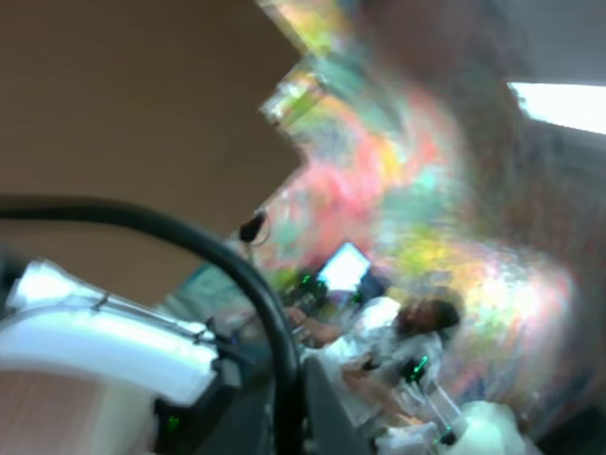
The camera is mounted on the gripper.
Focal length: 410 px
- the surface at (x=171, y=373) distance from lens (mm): 354
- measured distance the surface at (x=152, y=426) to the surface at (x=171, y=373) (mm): 104
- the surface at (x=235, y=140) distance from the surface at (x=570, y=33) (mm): 1546
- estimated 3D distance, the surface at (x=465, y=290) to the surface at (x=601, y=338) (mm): 998
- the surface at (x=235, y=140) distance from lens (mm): 850
